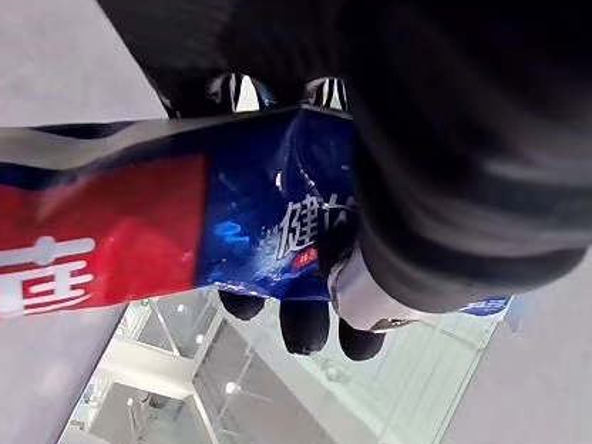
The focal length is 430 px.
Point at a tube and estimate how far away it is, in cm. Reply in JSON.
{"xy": [57, 242], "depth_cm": 7.7}
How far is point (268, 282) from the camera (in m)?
0.117
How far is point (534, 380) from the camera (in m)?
0.877
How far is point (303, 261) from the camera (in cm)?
11.5
